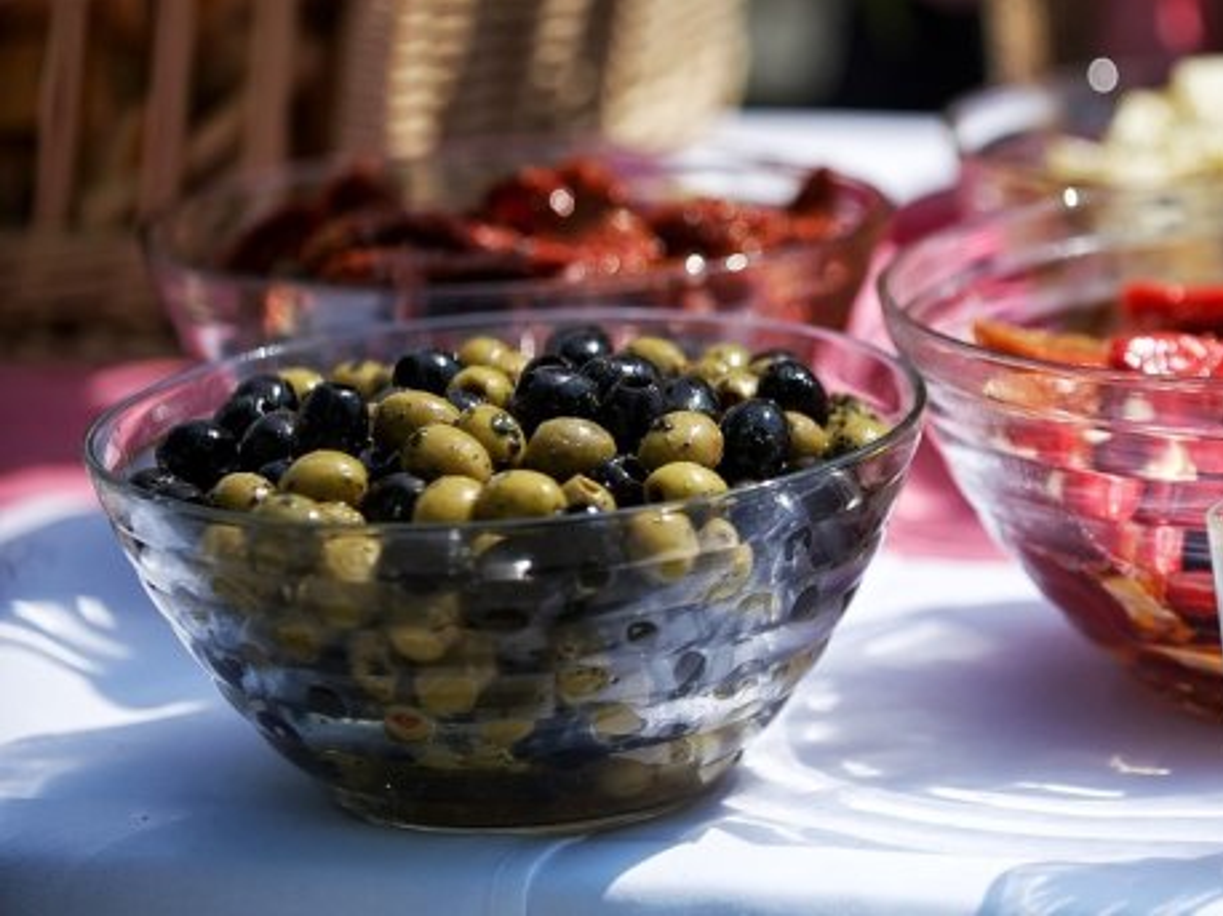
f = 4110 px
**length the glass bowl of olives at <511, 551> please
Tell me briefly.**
Roughly 0.167 m at its longest.

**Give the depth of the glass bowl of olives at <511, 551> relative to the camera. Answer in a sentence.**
Its depth is about 0.879 m.

